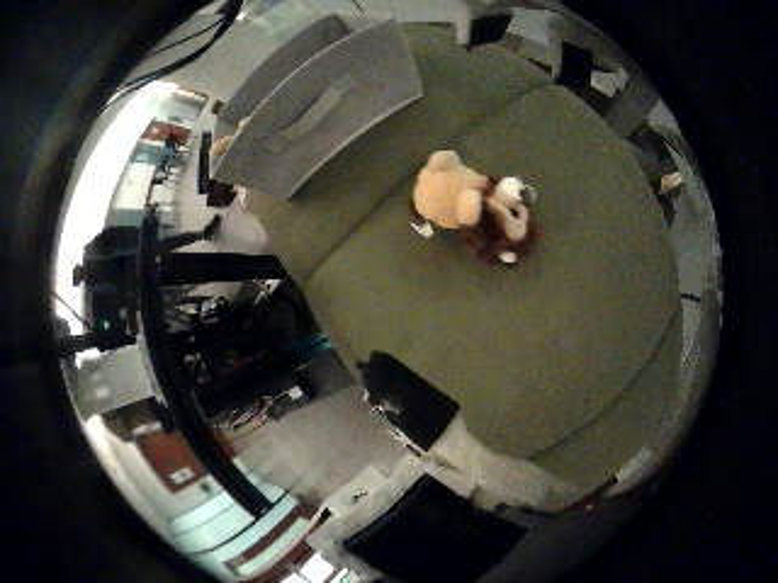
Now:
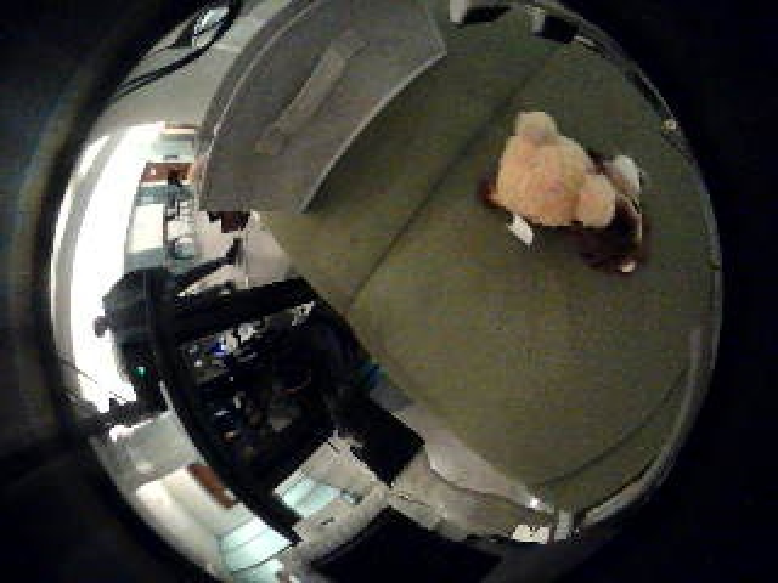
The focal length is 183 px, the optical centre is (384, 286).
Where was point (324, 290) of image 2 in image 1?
[290, 266]
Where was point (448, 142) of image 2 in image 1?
[400, 167]
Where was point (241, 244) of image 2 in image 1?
[221, 222]
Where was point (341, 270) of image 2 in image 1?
[307, 250]
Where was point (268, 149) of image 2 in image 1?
[273, 148]
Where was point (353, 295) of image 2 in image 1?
[312, 273]
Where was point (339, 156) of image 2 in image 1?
[323, 163]
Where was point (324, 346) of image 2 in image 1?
[282, 323]
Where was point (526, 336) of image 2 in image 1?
[435, 314]
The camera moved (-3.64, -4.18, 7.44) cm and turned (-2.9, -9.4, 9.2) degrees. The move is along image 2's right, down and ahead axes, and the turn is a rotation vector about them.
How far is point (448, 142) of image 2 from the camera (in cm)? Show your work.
Match in image 1: (400, 167)
Lens distortion: too large to triangulate
Estimated depth: about 16.2 cm
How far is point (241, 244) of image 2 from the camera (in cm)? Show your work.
Match in image 1: (221, 222)
Lens distortion: too large to triangulate
Estimated depth: about 145.6 cm
